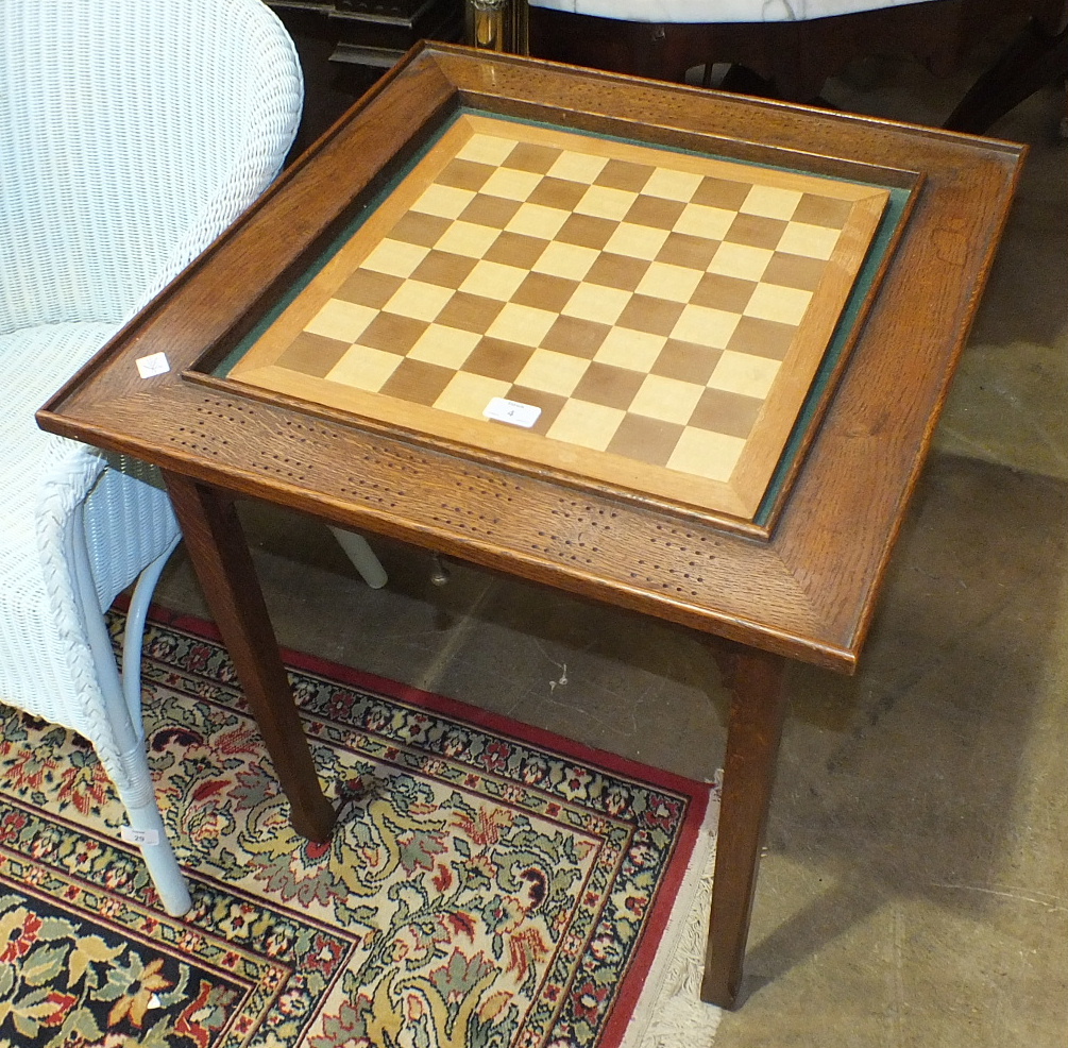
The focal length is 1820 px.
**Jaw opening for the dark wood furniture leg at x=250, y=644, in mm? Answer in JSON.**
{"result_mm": 45}

